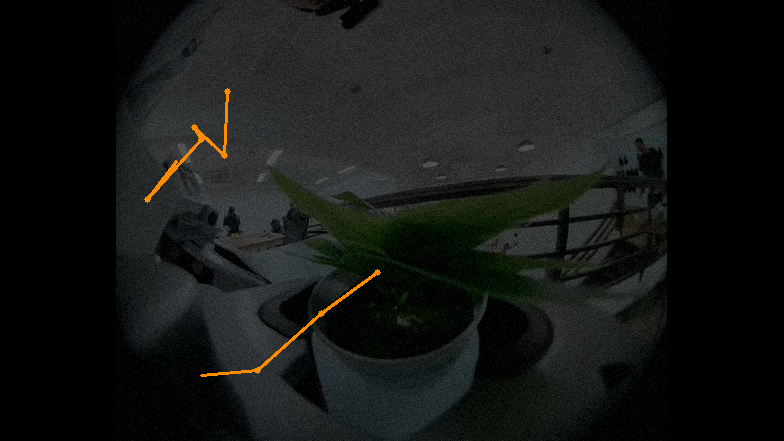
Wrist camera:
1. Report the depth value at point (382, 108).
2.91 m
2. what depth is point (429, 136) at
4.32 m
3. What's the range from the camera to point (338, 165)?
5.48 m
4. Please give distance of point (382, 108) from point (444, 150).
3.42 m
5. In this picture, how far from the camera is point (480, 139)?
4.19 m
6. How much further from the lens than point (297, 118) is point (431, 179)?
5.32 m
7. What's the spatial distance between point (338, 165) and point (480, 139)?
6.23 m
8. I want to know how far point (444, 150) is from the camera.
5.21 m
